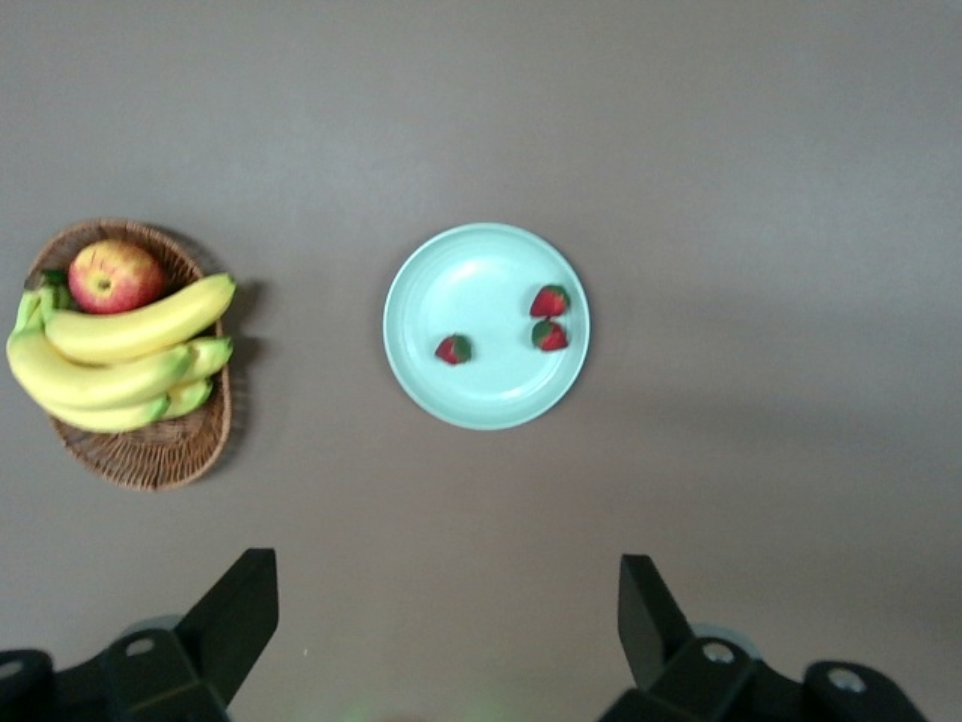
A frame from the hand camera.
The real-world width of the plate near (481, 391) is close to 200 millimetres.
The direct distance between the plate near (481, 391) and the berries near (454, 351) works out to 59 millimetres.
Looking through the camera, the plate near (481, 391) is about 591 millimetres away.
